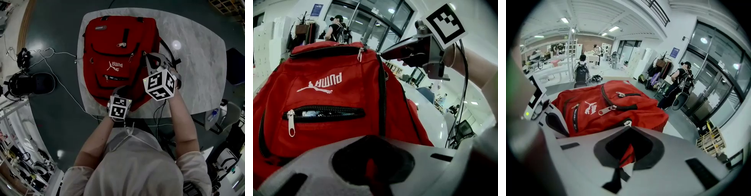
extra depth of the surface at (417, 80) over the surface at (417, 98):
5.84 meters
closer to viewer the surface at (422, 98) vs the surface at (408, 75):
The surface at (422, 98)
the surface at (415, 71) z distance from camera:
5.46 meters
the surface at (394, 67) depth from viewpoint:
2.30 meters
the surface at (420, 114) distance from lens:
0.31 meters
